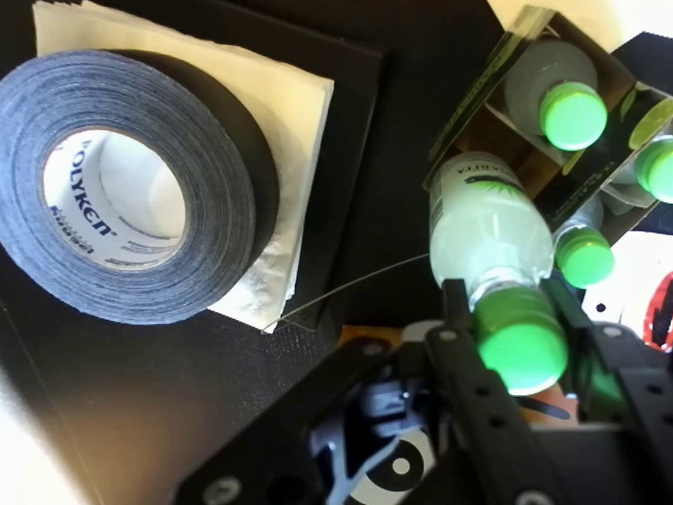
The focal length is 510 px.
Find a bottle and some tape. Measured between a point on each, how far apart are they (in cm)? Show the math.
Bottle: pixel (553, 102), depth: about 21.4 cm
Tape: pixel (98, 116), depth: about 26.6 cm
Offset in the image plane: about 22.1 cm
Depth offset = 26.6 - 21.4 = 5.2 cm
Distance = sqrt(offset in the image plane^2 + depth offset^2) = sqrt(22.1^2 + 5.2^2) = 22.7 cm
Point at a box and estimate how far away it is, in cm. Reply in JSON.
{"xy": [563, 176], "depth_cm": 24.8}
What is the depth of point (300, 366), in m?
0.487
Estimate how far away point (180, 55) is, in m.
0.300
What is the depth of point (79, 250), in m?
0.296
